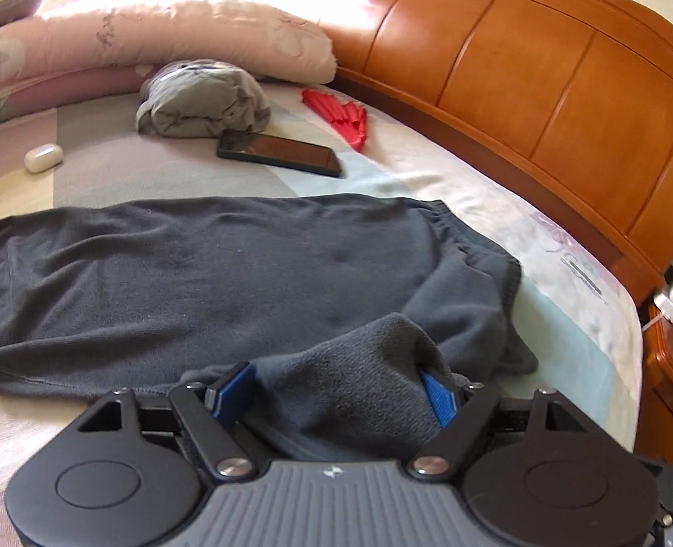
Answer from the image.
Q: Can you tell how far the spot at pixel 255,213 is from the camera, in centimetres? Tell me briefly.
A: 28.0 centimeters from the camera.
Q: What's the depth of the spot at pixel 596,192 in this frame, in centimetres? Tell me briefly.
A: Close to 49.7 centimeters.
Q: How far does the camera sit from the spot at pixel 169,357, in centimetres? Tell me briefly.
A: It's roughly 16.4 centimeters from the lens.
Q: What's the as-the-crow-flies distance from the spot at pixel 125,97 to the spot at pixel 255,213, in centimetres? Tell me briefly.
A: Approximately 46.4 centimeters.
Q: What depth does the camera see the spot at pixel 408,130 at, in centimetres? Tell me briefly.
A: Roughly 69.6 centimeters.
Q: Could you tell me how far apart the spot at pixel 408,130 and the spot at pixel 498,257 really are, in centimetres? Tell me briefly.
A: Close to 53.3 centimeters.
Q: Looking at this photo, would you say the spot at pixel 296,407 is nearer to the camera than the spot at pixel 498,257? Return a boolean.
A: True
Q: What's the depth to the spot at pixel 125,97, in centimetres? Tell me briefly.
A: I'd estimate 46.8 centimeters.
